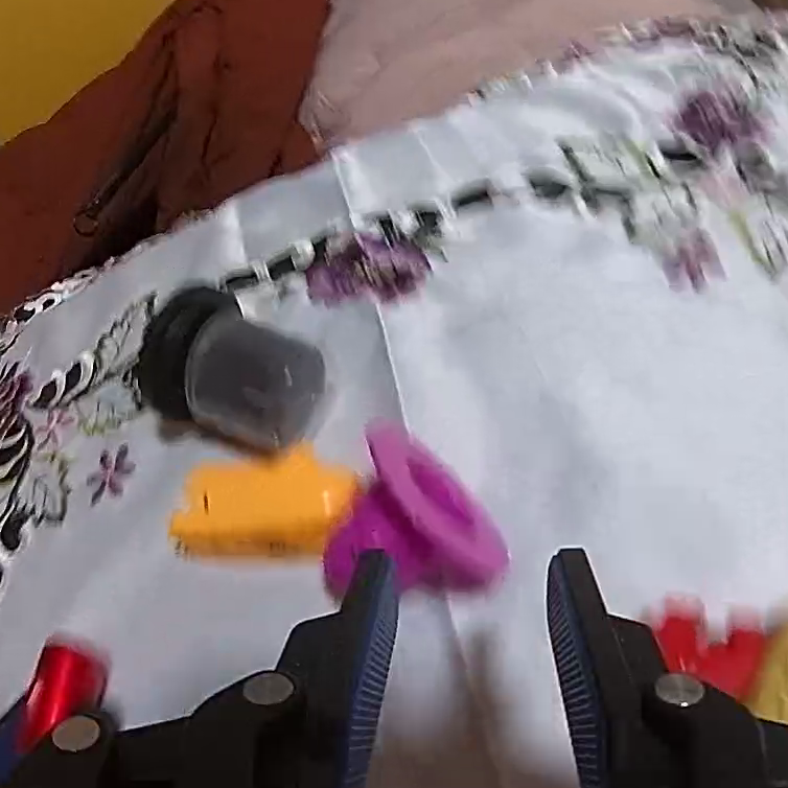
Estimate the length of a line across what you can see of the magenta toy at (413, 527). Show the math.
Physical size ~ 4.2 cm
Edge pixels: (409, 436), (416, 585)
Apparent size = sqrt((416 - 409)**2 + (585 - 436)**2) = 149 px
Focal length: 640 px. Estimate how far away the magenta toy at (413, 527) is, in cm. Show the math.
Distance from the camera = focal length * physical size / apparent size = 640 * 4.2 / 149 = 18.0 cm
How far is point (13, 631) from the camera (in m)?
0.21
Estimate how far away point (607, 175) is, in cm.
30.6
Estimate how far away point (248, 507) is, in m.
0.20
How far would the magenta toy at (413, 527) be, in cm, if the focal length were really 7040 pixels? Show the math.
Distance from the camera = focal length * physical size / apparent size = 7040 * 4.2 / 149 = 198.4 cm
